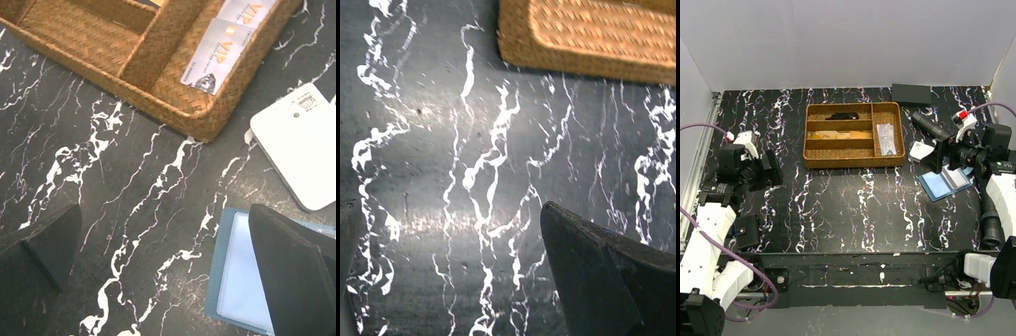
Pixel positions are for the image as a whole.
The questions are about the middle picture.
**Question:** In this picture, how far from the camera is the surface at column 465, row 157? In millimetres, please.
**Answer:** That's 300 millimetres.

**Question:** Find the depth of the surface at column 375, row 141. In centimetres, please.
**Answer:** About 26.2 centimetres.

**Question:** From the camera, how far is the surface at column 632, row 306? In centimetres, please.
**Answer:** Its depth is about 7.9 centimetres.

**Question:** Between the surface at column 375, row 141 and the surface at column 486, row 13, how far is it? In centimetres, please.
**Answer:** That's roughly 16.5 centimetres.

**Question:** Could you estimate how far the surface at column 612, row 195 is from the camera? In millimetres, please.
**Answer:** Roughly 380 millimetres.

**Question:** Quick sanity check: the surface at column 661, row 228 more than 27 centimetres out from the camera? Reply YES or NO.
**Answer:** YES

